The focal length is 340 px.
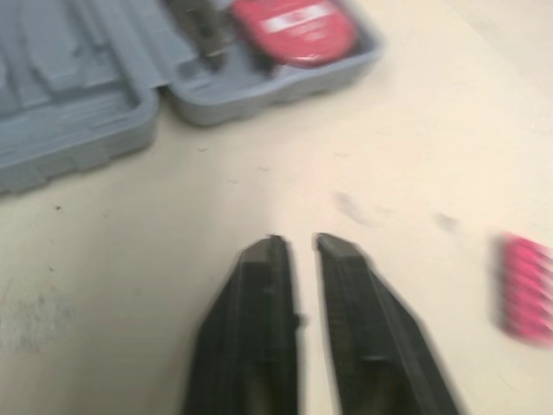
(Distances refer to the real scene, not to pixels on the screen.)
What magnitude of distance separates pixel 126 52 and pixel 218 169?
6.9cm

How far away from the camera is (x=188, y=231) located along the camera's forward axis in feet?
0.44

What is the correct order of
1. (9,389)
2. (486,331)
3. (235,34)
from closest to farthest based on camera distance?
(9,389) → (486,331) → (235,34)

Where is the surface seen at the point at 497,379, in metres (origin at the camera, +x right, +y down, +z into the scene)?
(0.082, 0.065, 0.125)

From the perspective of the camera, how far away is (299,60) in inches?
6.22

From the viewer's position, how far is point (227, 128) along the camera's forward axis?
0.16 metres

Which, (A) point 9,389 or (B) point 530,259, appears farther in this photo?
(B) point 530,259

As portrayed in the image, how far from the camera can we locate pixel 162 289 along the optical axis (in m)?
0.12

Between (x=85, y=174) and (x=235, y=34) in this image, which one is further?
(x=235, y=34)

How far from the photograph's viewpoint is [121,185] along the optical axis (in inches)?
5.49

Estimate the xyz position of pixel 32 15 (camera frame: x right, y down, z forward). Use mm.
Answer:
(-114, -88, 155)

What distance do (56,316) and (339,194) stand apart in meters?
0.12

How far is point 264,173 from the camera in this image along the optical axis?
0.15 meters

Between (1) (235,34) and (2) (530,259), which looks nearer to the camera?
(2) (530,259)

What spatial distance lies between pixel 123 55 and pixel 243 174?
0.08 m

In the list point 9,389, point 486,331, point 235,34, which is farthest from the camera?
point 235,34

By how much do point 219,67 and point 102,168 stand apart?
71 millimetres

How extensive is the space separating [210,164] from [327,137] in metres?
0.06

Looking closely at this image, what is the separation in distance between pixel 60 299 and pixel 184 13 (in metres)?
0.14

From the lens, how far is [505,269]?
0.482 feet

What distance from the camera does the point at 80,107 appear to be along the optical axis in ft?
0.46

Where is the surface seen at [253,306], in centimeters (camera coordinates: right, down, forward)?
(-0.5, 1.9, 6.6)

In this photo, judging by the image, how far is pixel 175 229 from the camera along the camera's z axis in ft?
0.44
